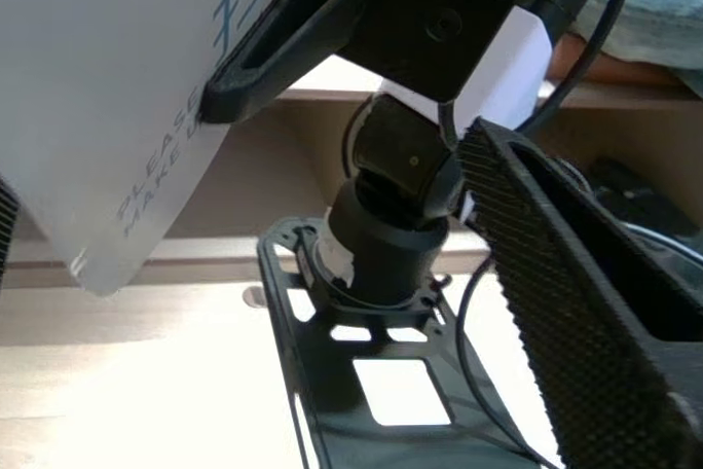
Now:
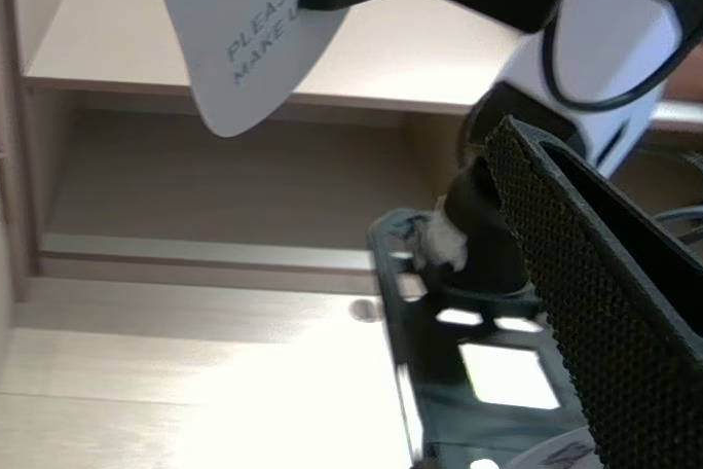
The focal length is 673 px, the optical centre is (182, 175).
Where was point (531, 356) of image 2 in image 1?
[421, 366]
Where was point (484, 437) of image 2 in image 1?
[382, 466]
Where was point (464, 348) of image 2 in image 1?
[357, 364]
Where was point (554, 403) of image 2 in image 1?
[445, 417]
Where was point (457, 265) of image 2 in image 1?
[347, 282]
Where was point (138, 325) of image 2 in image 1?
[22, 334]
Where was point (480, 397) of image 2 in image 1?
[376, 418]
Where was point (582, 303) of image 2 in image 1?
on the gripper
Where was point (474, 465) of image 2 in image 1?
out of view
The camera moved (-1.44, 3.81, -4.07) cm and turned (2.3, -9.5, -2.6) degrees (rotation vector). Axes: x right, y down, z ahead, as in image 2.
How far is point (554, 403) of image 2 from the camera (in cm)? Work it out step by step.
Same point in image 1: (445, 417)
Lens distortion: small
Corrected for the turn = (445, 417) rotated by (-2.3, 9.5, 2.6) degrees = (576, 486)
Parallax in y = 486 − 403 = 83 px
Pixels from centre = 486 − 175 = 311 px
Depth = (focal length × move down − pixels from centre × move ahead) ÷ parallax = (673 × 3.81 − 311 × (-4.07)) ÷ 83 = (2564.13 − (-1265.77)) ÷ 83 = 3829.9 ÷ 83 = 46.1 cm
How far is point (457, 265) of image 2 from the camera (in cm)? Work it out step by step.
Same point in image 1: (347, 282)
Lens distortion: small
Corrected for the turn = (347, 282) rotated by (-2.3, 9.5, 2.6) degrees = (467, 327)
Parallax in y = 327 − 265 = 62 px
Pixels from centre = 327 − 175 = 152 px
Depth = (focal length × move down − pixels from centre × move ahead) ÷ parallax = (673 × 3.81 − 152 × (-4.07)) ÷ 62 = (2564.13 − (-618.64)) ÷ 62 = 3182.77 ÷ 62 = 51.3 cm
